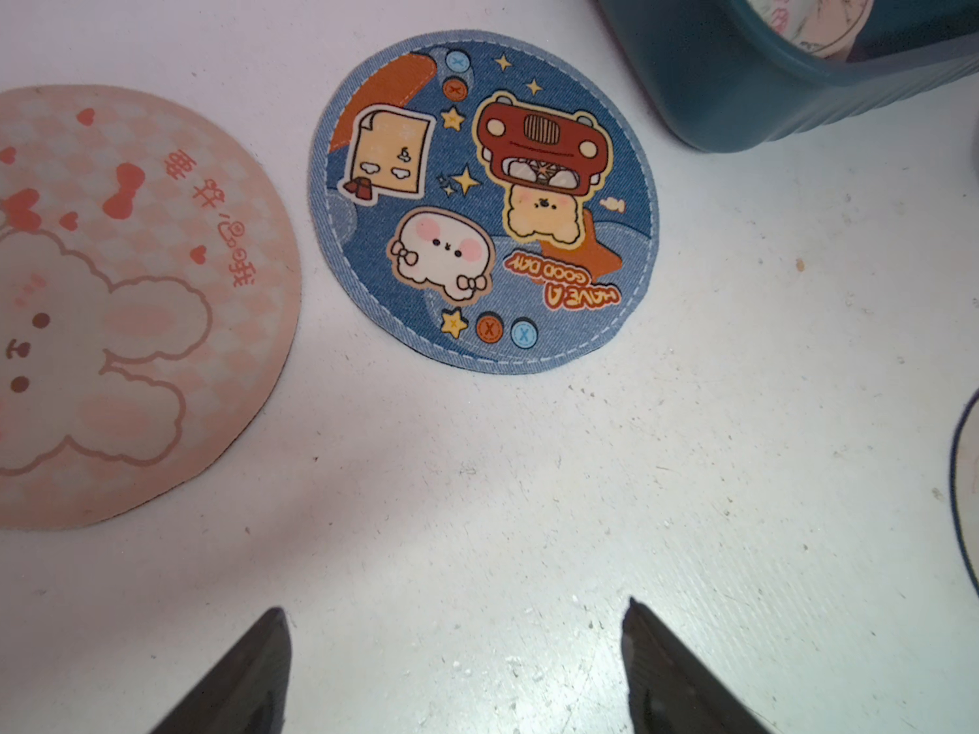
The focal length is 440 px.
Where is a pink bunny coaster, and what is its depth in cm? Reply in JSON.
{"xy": [46, 305], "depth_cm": 17.8}
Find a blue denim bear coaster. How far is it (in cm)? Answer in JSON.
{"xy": [483, 205], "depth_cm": 22.2}
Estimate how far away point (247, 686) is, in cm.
7.7
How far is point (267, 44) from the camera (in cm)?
22.1
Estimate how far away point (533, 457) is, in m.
0.201
